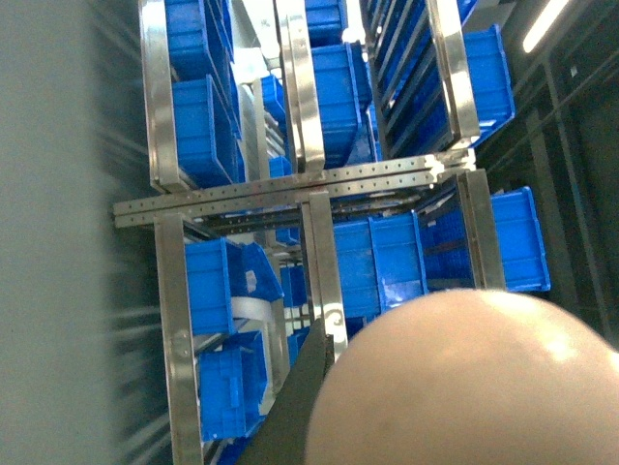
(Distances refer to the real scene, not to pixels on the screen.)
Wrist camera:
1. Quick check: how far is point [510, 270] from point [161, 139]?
53.9 in
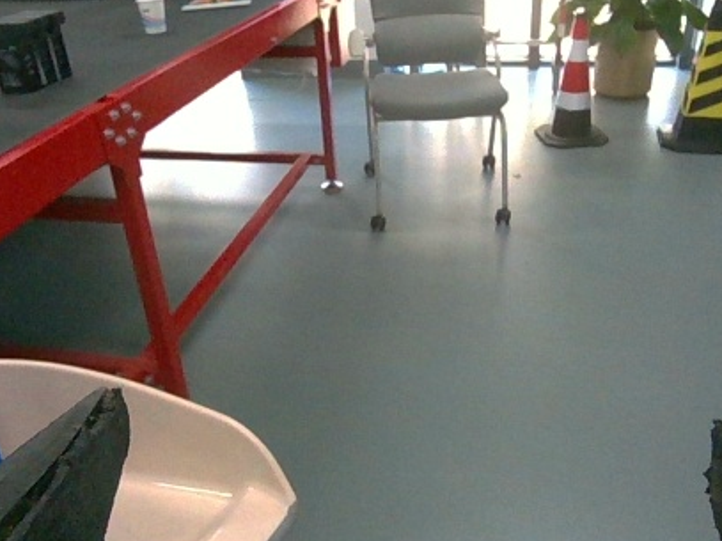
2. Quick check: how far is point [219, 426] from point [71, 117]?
43.0 in
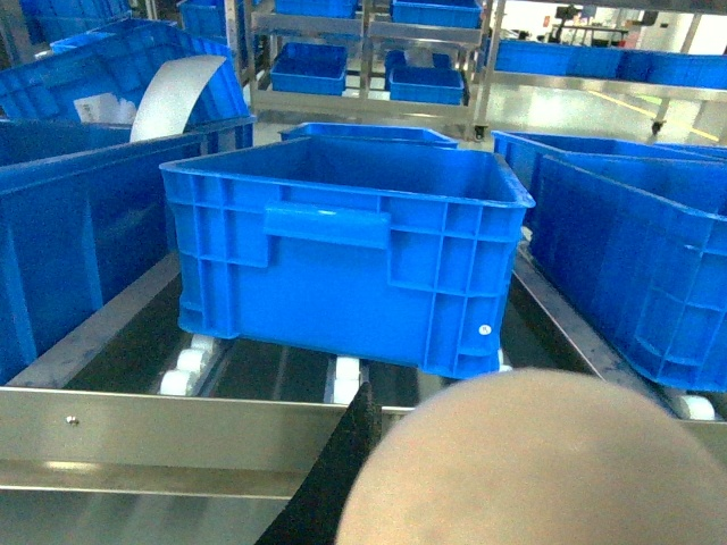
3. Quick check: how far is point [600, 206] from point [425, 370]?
12.1 in
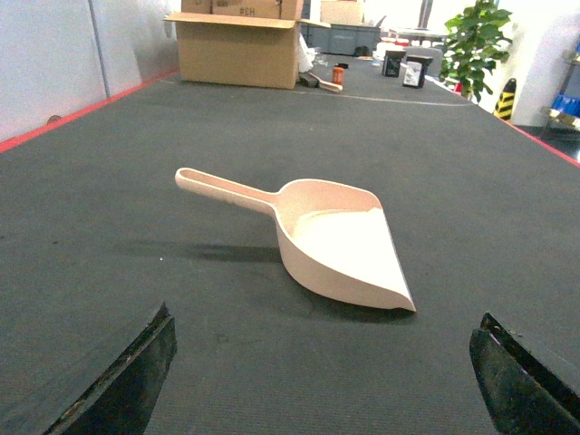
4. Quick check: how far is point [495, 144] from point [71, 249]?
38.2 in
